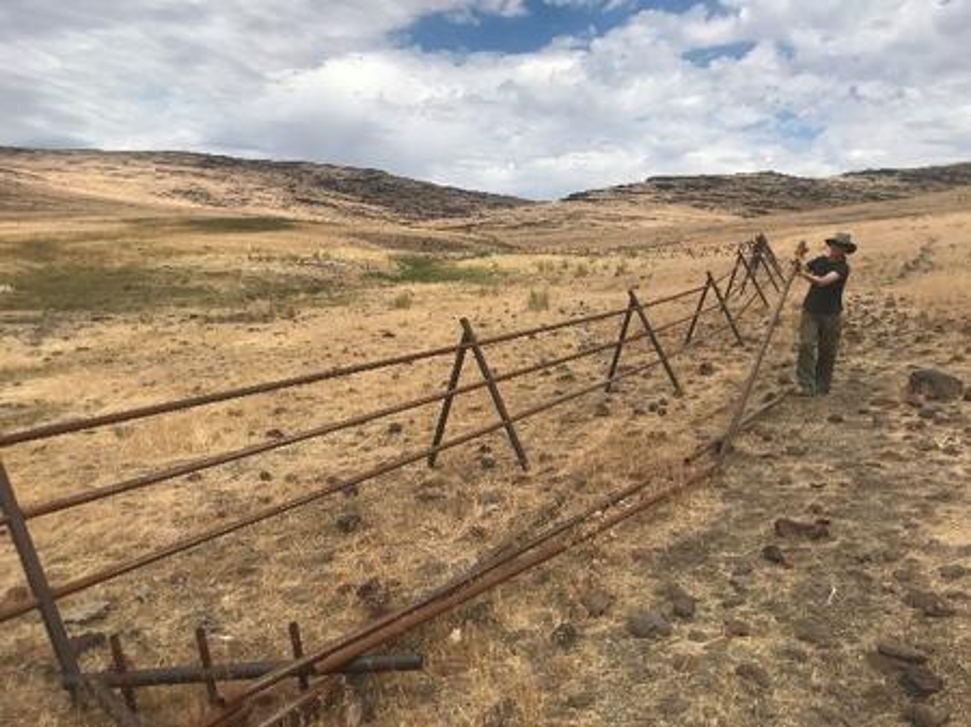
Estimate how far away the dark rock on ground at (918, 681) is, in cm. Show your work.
Edge pixels: (899, 681), (942, 681)
Real size ≈ 25.1 cm
Size in the image = 942 − 899 = 43 px
Focal length ≈ 930 px
Depth = focal length × real size / size in the image = 930 × 25.1 / 43 = 542.9 cm
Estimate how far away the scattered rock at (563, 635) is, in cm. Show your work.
Edge pixels: (550, 635), (579, 635)
Real size ≈ 19.4 cm
Size in the image = 579 − 550 = 29 px
Depth = focal length × real size / size in the image = 930 × 19.4 / 29 = 622.1 cm
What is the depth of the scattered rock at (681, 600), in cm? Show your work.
Edge pixels: (679, 586), (679, 618)
Real size ≈ 22.9 cm
Size in the image = 618 − 586 = 32 px
Depth = focal length × real size / size in the image = 930 × 22.9 / 32 = 665.5 cm
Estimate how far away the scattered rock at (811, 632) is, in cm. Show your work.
Edge pixels: (794, 632), (833, 632)
Real size ≈ 25.4 cm
Size in the image = 833 − 794 = 39 px
Depth = focal length × real size / size in the image = 930 × 25.4 / 39 = 605.7 cm
